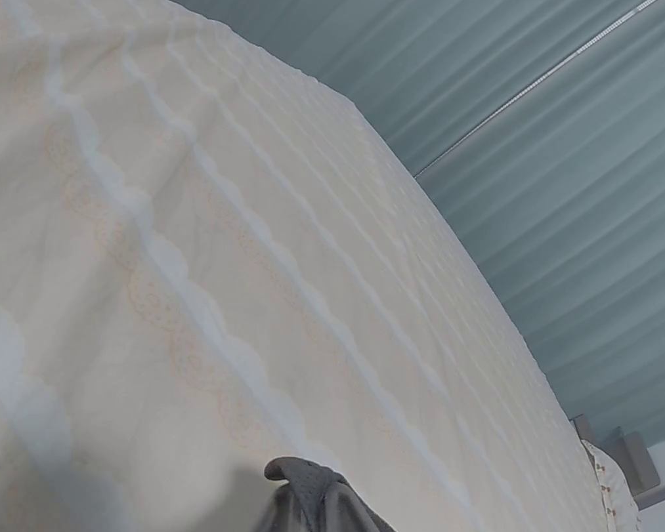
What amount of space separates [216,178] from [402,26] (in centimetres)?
134.3

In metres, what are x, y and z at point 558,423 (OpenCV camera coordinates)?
(0.618, 0.402, 0.759)

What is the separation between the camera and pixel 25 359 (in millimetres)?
70

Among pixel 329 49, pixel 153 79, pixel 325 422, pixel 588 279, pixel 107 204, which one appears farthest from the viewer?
pixel 329 49

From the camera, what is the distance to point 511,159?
45.62 inches

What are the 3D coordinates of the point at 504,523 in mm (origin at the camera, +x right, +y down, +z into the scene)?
(149, 209, 218)

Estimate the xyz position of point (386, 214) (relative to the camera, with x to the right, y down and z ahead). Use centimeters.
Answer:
(7.2, -7.0, 46.0)

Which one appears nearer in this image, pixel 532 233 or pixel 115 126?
pixel 115 126

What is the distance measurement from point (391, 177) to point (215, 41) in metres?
0.420

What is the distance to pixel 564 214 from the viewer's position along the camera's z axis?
113.3cm

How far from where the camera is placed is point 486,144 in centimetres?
117.7

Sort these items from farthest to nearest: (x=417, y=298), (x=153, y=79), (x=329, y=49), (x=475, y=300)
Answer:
1. (x=329, y=49)
2. (x=475, y=300)
3. (x=417, y=298)
4. (x=153, y=79)

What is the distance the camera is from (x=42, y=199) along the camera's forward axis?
0.100m

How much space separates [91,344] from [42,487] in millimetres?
45

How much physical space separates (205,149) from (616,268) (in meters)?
1.467

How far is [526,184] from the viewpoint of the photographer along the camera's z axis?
3.798ft

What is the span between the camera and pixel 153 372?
99 mm

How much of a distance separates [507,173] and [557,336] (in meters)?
0.677

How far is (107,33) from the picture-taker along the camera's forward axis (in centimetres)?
19.7

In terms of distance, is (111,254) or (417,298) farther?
(417,298)

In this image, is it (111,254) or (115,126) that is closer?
(111,254)

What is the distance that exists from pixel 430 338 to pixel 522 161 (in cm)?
112.3

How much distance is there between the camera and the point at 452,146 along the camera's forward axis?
48.05 inches
